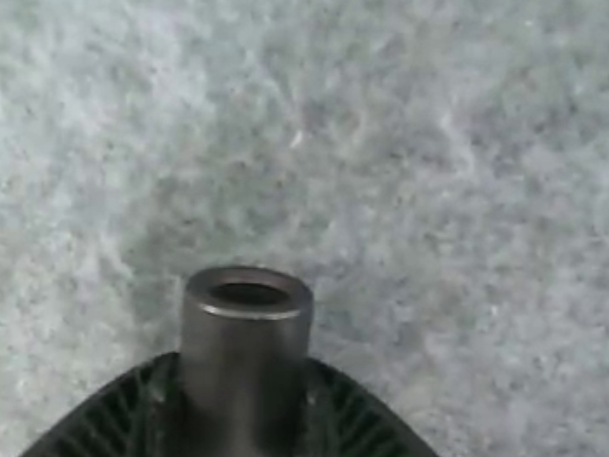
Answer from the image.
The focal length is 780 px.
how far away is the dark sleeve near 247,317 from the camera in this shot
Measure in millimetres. 104 mm
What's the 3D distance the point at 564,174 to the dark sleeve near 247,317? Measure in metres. 0.055 m
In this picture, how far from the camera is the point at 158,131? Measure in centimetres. 12.1 cm
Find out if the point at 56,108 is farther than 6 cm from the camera yes
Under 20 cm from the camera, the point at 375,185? yes
